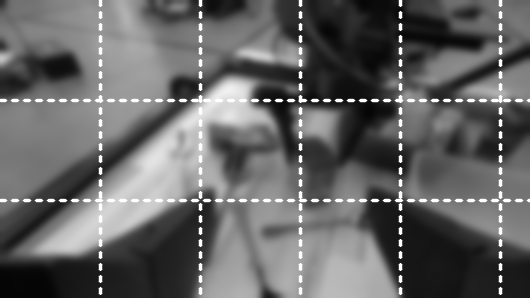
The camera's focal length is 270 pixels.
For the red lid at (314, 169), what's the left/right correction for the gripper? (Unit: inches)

right: 1.9 inches

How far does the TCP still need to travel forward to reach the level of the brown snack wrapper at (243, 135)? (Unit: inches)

roughly 14.7 inches

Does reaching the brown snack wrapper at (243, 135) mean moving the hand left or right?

left

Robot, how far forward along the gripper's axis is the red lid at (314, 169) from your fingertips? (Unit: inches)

roughly 8.3 inches

